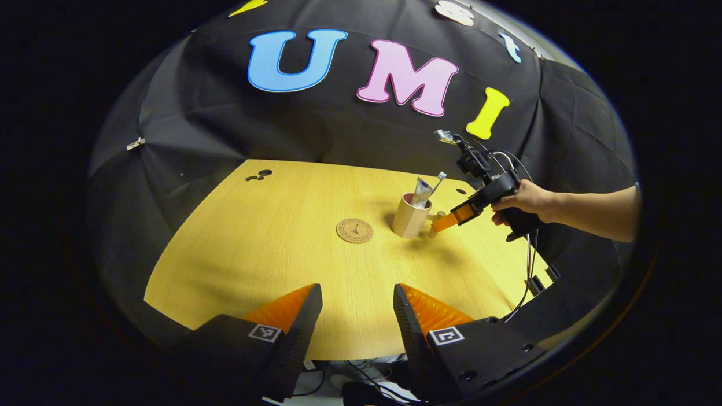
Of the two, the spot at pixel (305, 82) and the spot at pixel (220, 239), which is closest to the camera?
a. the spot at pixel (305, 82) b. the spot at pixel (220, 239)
b

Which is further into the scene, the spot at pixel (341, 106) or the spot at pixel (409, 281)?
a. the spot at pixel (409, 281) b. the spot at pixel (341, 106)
b

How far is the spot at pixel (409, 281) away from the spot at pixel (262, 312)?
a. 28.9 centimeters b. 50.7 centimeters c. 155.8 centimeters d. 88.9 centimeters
a

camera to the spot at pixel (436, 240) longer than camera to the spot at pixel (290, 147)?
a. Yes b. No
b

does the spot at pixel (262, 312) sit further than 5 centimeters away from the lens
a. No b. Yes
b

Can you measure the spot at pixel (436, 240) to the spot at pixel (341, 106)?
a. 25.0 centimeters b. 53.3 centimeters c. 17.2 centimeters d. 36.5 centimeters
b

